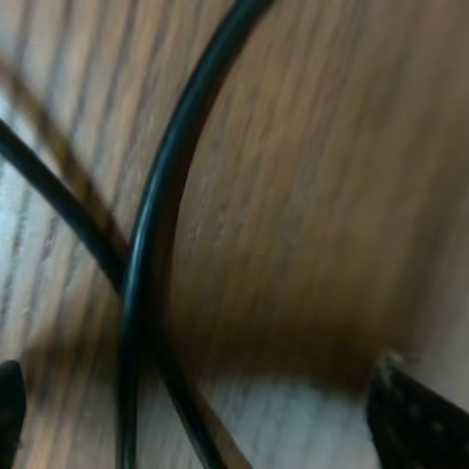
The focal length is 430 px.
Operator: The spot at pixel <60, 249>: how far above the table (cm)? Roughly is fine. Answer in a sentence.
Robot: It's 0 cm up.
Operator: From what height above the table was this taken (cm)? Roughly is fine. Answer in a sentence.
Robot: It's 9 cm up.
